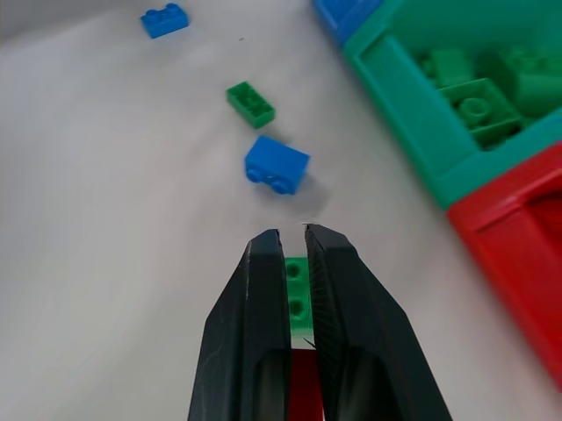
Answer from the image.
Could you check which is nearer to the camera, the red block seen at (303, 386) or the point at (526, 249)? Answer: The red block seen at (303, 386) is closest.
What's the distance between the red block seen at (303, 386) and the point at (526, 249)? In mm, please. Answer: The distance is about 120 millimetres.
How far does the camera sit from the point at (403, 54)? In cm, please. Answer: I'd say 18.7 centimetres.
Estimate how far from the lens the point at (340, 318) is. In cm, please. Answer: Close to 6.3 centimetres.
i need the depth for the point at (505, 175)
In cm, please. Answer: It's 14.2 centimetres away.
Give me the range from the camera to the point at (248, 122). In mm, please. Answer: The camera is 229 millimetres from the point at (248, 122).
